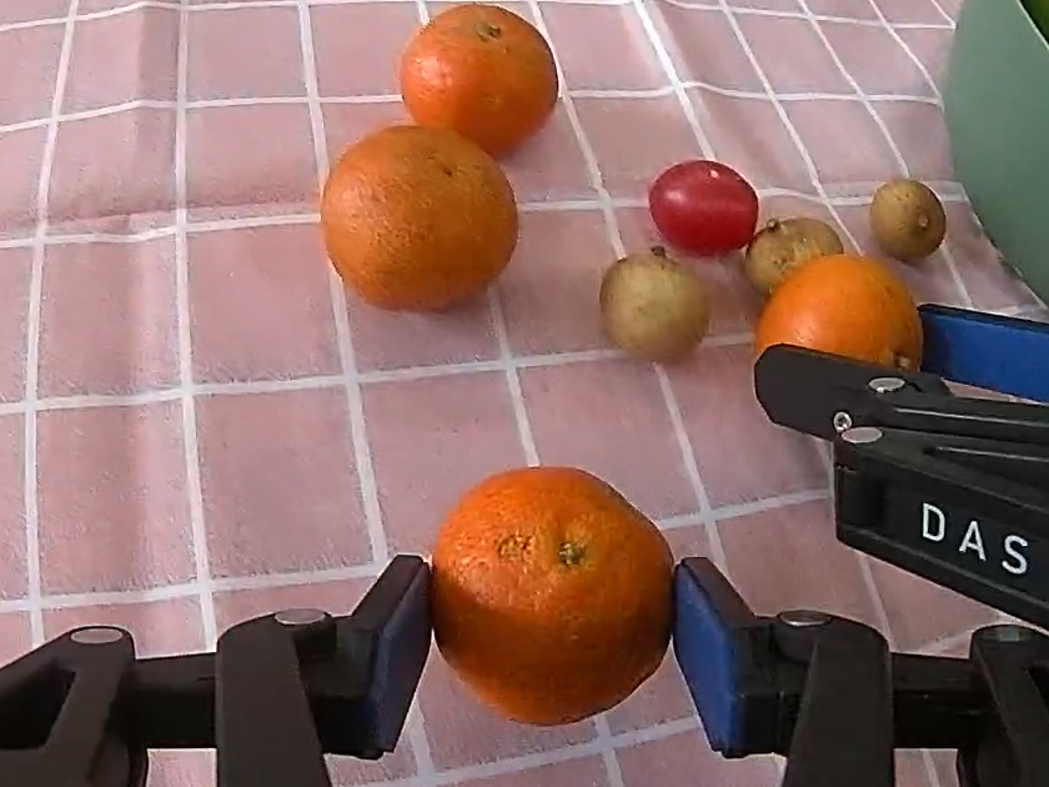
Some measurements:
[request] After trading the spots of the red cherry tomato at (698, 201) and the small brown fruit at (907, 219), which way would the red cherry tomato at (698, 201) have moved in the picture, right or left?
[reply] Right.
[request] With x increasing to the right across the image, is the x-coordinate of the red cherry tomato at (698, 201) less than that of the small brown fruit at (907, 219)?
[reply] Yes.
